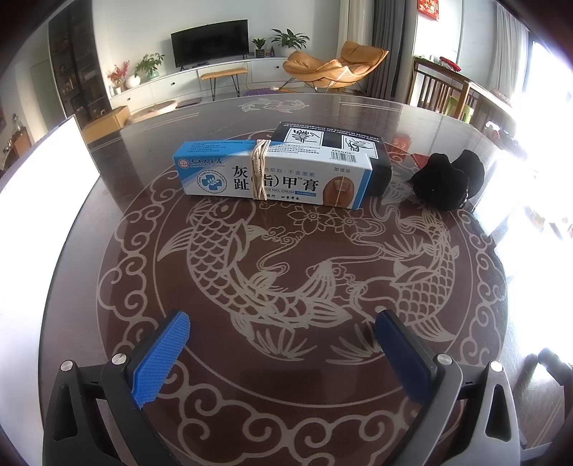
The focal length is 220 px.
Need the closer of point (452, 265) and point (341, 117) to the camera. Reply in plain English.
Pretty sure it's point (452, 265).

Need the closer of point (157, 357) and point (446, 250) to the camera. Reply in plain English.
Pretty sure it's point (157, 357).

Compute the depth of point (294, 228) in camera coordinates. Reply in plain English.
14.6 cm.

